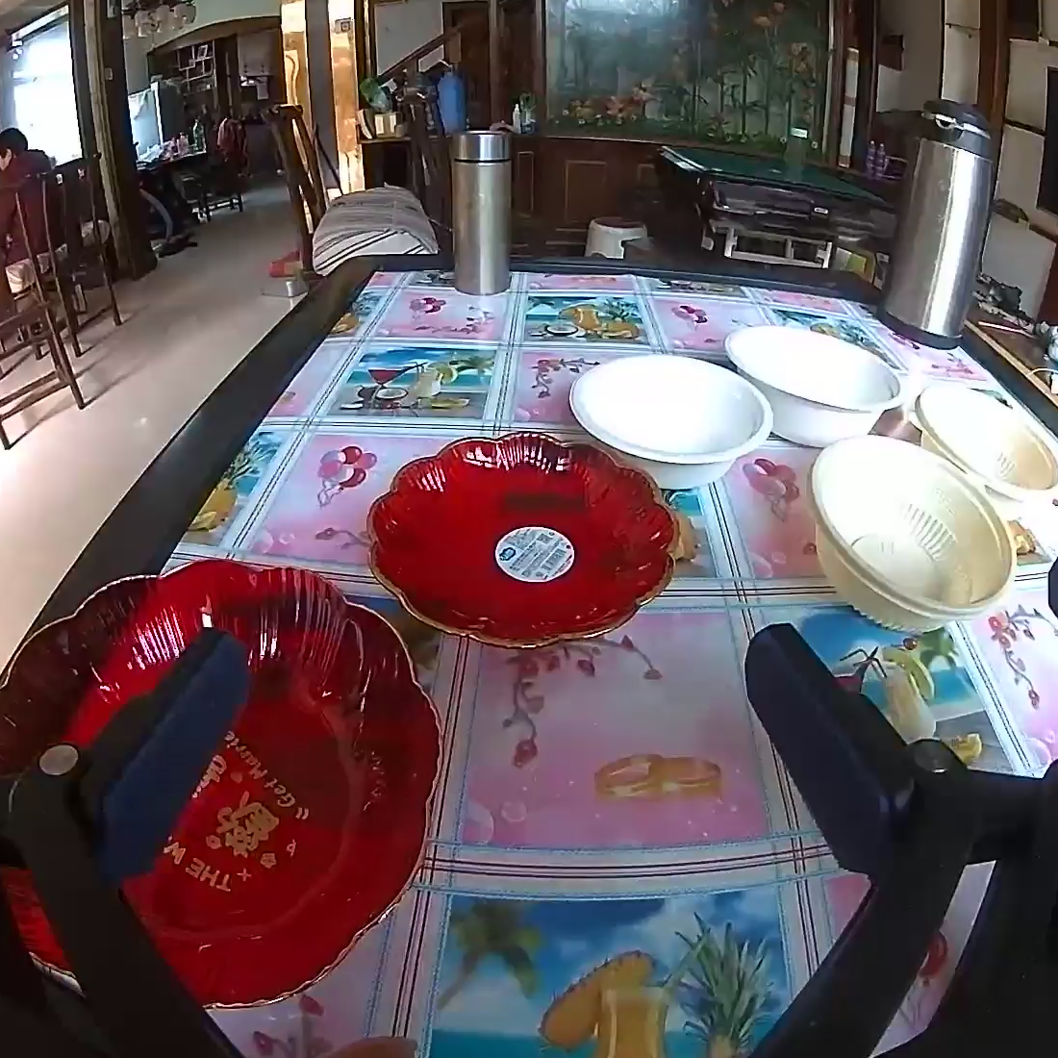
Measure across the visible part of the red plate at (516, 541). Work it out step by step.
Physical size ~ 16.1 cm
Edge pixels: (372, 540), (674, 540)
Apparent size = 674 - 372 = 302 px
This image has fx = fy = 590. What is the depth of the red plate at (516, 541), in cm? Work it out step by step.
Depth = focal length * physical size / apparent size = 590 * 16.1 / 302 = 31.5 cm
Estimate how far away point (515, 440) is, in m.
0.375
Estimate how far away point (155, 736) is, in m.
0.069
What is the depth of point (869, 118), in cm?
267.7
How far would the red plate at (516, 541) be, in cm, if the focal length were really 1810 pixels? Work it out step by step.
Depth = focal length * physical size / apparent size = 1810 * 16.1 / 302 = 96.5 cm
